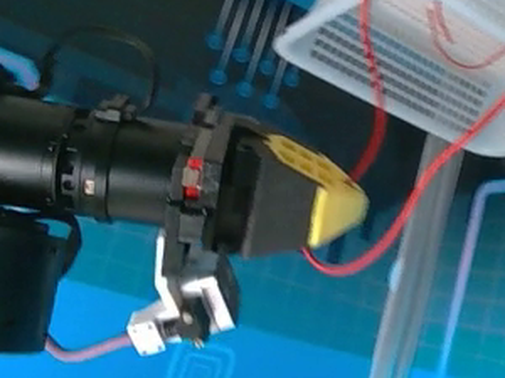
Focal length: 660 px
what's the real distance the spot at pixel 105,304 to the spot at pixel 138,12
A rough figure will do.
approx. 33 centimeters

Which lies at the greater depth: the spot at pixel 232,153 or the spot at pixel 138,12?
the spot at pixel 138,12

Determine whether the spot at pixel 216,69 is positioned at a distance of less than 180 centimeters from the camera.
yes

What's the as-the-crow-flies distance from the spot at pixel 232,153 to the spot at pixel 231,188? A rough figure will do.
approx. 2 centimeters

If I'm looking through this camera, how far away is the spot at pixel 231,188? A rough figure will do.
approx. 34 centimeters

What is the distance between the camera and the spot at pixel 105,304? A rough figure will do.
approx. 74 centimeters

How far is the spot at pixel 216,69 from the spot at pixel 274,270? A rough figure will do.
approx. 26 centimeters

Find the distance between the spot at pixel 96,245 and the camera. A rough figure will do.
approx. 75 centimeters

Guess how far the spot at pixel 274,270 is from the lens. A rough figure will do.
approx. 83 centimeters

